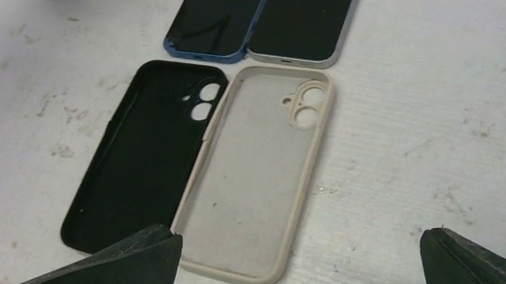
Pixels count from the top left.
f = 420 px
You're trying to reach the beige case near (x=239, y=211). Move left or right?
Left.
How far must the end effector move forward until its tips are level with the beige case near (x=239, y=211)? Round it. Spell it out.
Eight centimetres.
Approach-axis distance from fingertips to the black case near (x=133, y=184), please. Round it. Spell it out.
Ten centimetres.
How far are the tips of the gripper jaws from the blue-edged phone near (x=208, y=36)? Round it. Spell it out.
Twenty-four centimetres.
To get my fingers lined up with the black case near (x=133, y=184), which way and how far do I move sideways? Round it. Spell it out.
Left by twelve centimetres.
